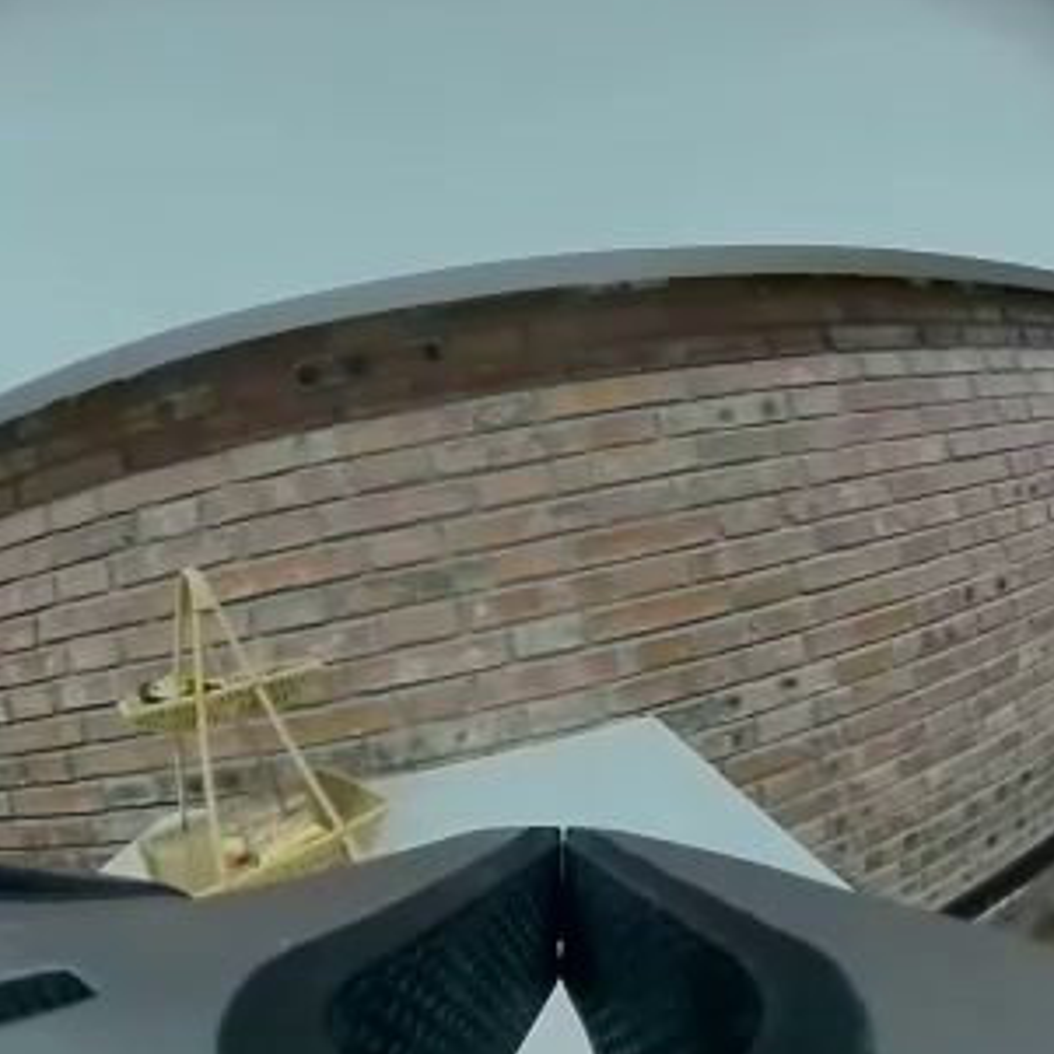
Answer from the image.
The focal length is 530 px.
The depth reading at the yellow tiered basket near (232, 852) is 20.0 in.
